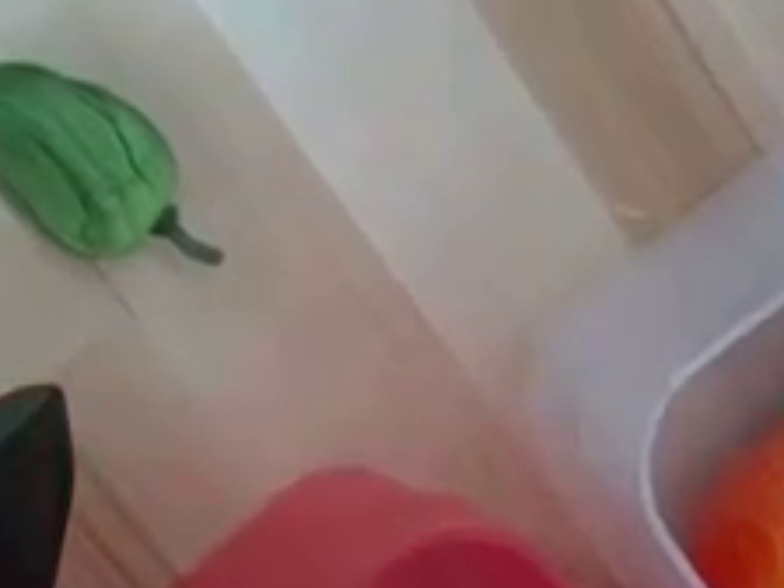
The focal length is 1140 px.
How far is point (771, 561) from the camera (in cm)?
19.9
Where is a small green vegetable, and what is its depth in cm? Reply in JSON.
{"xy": [75, 155], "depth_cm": 18.9}
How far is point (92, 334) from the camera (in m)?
0.21
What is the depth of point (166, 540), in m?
0.22
